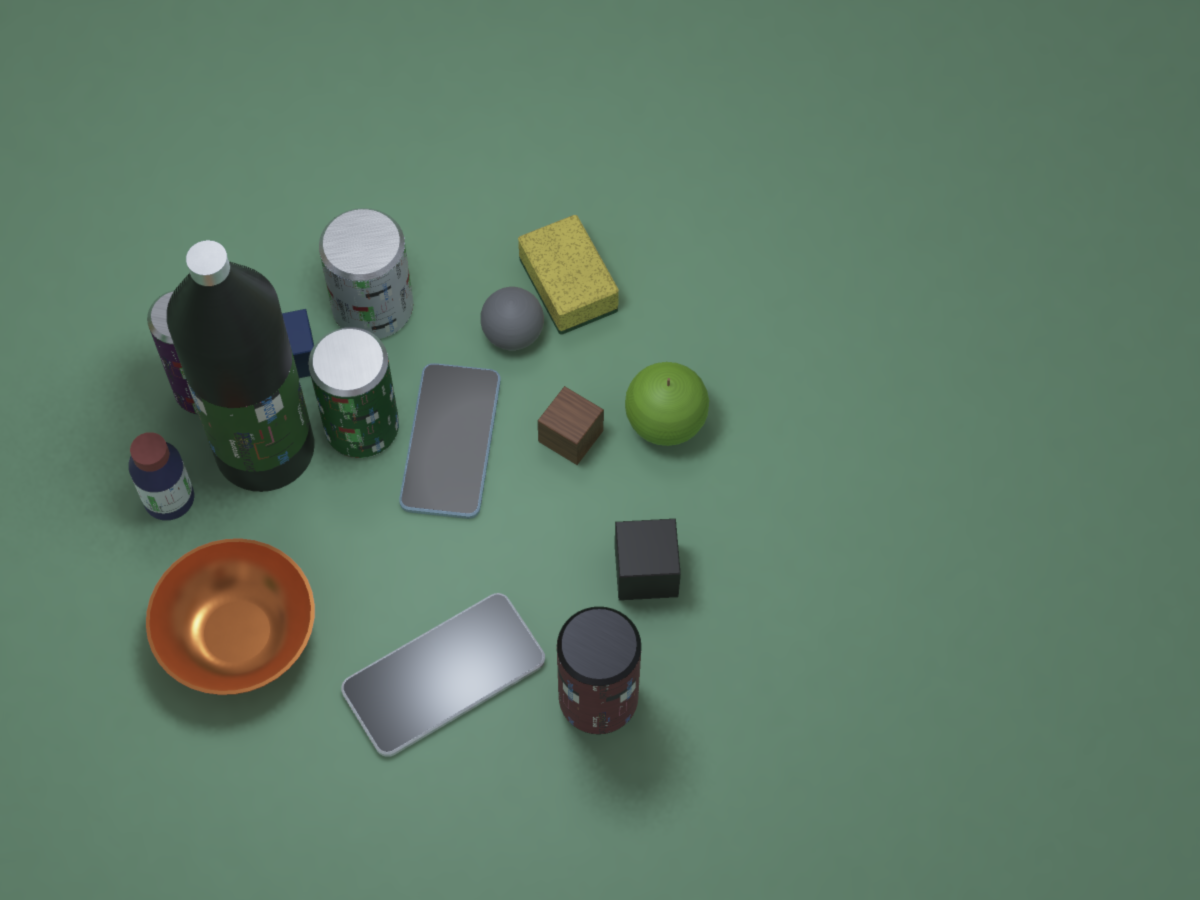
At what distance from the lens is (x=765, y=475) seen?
5.967 feet

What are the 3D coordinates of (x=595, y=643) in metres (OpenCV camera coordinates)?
(-0.003, 0.150, 1.617)

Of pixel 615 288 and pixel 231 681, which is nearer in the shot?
pixel 231 681

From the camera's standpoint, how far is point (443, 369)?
1.855 meters

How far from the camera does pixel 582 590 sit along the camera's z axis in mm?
1769

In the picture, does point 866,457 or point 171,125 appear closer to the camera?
point 866,457

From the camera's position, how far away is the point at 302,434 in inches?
69.83

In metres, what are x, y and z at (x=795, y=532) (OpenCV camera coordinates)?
(0.168, 0.071, 1.794)

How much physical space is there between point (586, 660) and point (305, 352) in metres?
0.409

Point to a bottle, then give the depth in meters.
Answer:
[160, 477], 1.734 meters

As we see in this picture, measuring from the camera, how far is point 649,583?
1.735 metres

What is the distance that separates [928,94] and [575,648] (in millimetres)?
714

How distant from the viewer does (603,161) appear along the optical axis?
1.967 m

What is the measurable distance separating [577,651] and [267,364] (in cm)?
33.1

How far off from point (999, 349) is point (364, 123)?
634mm

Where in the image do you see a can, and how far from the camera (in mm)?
(598, 669), 1607 mm

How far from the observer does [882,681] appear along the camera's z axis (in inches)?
68.24

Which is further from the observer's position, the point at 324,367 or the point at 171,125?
the point at 171,125

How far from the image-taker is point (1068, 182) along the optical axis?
195.9 centimetres
